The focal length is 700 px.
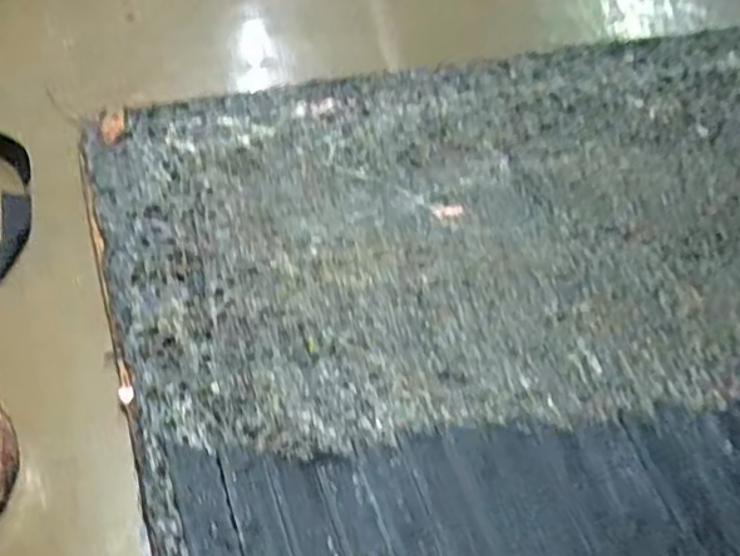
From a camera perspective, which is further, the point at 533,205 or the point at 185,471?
the point at 533,205

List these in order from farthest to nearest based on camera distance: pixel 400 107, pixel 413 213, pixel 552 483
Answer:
pixel 400 107 → pixel 413 213 → pixel 552 483

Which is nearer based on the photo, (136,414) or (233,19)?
(136,414)

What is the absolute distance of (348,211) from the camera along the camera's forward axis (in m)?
0.494

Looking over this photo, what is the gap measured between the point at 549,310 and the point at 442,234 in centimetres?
8.5

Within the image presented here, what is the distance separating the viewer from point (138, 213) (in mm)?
460

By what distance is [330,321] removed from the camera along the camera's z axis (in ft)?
1.441

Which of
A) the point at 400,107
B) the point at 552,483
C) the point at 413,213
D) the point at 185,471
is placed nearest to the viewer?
the point at 185,471

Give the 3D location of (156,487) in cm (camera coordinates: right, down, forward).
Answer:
(-11.5, 11.3, 35.6)

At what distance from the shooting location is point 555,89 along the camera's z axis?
0.607 metres

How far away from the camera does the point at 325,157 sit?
1.712 ft

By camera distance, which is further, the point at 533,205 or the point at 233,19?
the point at 233,19

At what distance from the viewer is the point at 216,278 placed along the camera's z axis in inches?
17.37

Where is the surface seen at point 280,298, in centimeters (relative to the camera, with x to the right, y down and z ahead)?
(-5.8, 1.3, 44.3)

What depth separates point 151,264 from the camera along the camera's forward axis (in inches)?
17.17

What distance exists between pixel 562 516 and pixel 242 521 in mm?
173

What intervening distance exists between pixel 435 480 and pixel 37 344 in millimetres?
249

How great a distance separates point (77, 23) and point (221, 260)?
0.278 m

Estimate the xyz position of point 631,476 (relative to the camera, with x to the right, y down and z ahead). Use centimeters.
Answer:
(14.2, 11.2, 41.7)

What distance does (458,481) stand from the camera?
392 millimetres

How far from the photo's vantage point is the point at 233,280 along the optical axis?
1.452ft

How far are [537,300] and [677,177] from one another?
0.164 meters

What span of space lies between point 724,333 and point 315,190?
27.4cm
